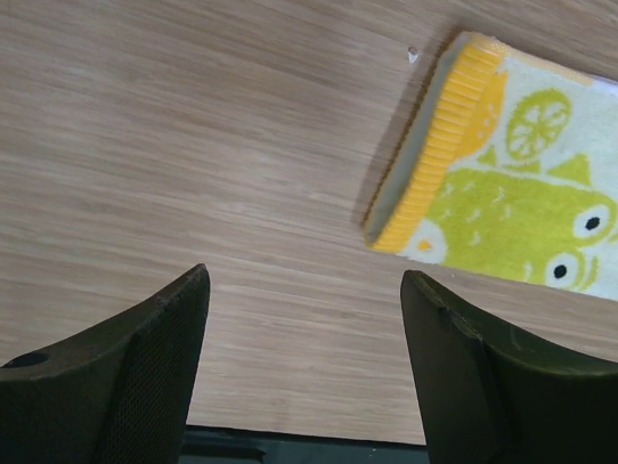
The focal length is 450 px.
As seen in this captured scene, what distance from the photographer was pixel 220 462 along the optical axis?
1.061 ft

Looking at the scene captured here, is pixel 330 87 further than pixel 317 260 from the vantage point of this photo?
No

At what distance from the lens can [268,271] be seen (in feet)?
0.83

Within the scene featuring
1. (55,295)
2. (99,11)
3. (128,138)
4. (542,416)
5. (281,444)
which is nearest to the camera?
(542,416)

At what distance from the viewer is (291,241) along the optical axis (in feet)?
0.81

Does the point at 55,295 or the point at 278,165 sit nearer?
the point at 278,165

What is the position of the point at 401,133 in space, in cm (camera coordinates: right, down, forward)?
(4.7, -4.9, 22.3)

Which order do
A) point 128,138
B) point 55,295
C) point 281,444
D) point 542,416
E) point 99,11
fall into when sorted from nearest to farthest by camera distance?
point 542,416
point 99,11
point 128,138
point 55,295
point 281,444

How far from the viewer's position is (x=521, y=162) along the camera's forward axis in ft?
0.77

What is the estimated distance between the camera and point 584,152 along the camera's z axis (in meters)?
0.24

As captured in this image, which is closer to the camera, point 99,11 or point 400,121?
point 99,11

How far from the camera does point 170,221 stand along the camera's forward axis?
231 millimetres

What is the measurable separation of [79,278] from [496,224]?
232 mm

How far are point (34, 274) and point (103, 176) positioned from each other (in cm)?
7.0

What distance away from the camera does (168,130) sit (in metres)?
0.21

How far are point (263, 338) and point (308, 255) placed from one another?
64mm

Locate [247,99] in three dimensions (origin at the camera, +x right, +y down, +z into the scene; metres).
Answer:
(-0.028, -0.061, 0.205)

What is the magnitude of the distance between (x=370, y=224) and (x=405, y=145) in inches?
1.86

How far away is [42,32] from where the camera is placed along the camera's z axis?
0.18 m

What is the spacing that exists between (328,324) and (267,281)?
0.170ft

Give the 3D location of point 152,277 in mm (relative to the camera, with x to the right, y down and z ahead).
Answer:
(-85, 25, 246)

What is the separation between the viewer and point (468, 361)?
87 mm

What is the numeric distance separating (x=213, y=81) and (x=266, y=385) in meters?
0.20
